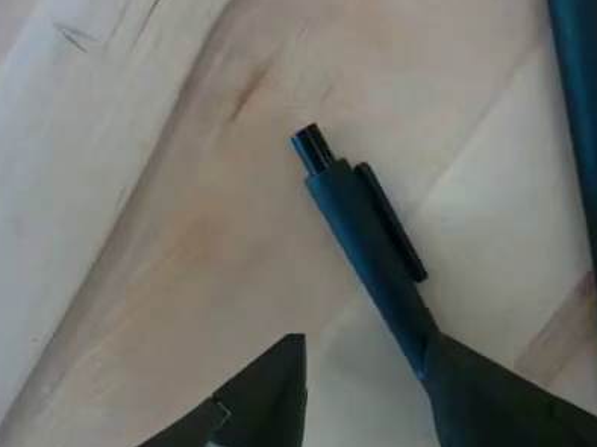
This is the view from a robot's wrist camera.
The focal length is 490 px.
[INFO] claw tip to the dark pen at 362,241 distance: 26 millimeters
